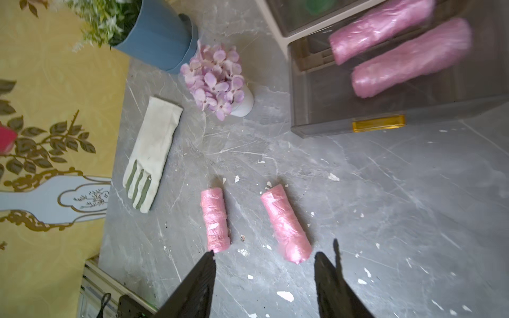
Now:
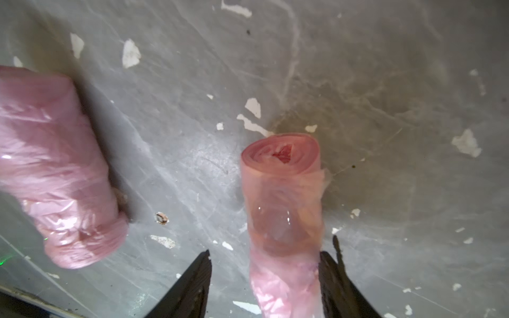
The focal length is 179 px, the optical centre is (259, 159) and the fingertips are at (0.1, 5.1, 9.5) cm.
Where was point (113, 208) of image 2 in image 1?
[227, 231]
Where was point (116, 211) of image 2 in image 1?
[227, 232]
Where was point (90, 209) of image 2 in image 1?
[221, 228]
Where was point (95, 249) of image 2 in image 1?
[221, 243]
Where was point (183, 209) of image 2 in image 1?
[250, 230]
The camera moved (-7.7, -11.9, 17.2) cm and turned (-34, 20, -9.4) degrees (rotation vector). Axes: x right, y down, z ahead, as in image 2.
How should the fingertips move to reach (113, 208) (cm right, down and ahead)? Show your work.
Same point in image 1: (227, 231)
Lens distortion: small, but non-square pixels can throw off triangulation
Depth by eye ~ 11.5 cm
Right of the camera ~ -9.4 cm
Down from the camera ~ 2.9 cm
From the fingertips = (right, down, depth) - fingertips = (-9.4, 2.9, 11.5) - (0.1, 5.1, 9.5) = (-9.5, -2.2, 2.0) cm
Would the fingertips close on that exact spot? no
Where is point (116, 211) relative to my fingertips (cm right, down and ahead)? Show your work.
Same point in image 1: (227, 232)
Lens distortion: small, but non-square pixels can throw off triangulation
Depth by eye ~ 11.8 cm
Right of the camera ~ -9.5 cm
Down from the camera ~ 3.1 cm
From the fingertips = (right, down, depth) - fingertips = (-9.5, 3.1, 11.8) - (0.1, 5.1, 9.5) = (-9.6, -2.0, 2.3) cm
Would the fingertips close on that exact spot? no
